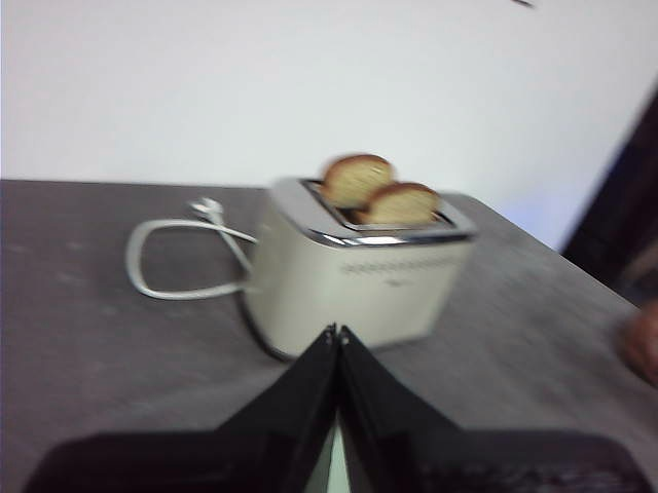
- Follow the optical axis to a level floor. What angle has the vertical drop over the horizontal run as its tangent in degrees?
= 28
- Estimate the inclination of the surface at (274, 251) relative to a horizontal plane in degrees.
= 90
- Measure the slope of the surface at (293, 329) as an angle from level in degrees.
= 88
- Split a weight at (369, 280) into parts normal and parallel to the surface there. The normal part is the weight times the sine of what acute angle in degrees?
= 2
